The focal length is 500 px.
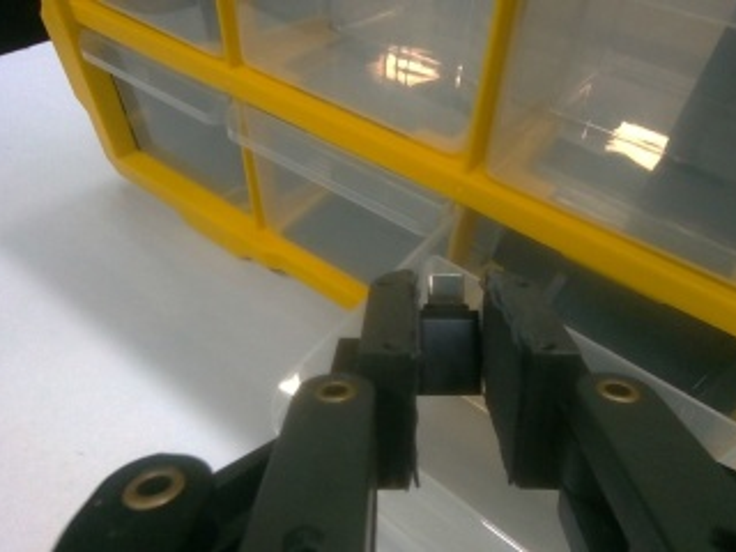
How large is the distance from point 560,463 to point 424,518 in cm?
15.7

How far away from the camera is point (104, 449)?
23.1 centimetres

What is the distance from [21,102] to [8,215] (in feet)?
0.49

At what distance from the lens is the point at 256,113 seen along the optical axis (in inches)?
9.02

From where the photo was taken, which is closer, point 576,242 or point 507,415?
point 507,415

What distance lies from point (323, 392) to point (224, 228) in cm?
24.8

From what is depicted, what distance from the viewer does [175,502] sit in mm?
56

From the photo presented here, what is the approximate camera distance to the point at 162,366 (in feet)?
0.85

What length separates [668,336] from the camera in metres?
0.17

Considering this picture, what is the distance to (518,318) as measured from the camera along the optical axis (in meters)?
0.08

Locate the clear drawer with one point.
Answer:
(677, 385)

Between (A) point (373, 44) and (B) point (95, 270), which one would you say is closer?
(A) point (373, 44)

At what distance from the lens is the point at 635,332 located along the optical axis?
0.17 meters

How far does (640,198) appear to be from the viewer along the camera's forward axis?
0.477 feet

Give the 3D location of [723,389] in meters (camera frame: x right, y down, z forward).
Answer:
(0.121, 0.039, 0.161)

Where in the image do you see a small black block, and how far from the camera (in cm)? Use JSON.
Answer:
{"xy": [449, 348], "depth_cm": 8.7}

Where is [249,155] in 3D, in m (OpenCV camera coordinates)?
(-0.060, -0.062, 0.259)

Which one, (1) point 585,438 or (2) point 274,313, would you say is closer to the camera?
(1) point 585,438

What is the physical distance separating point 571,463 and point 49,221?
35.5 cm
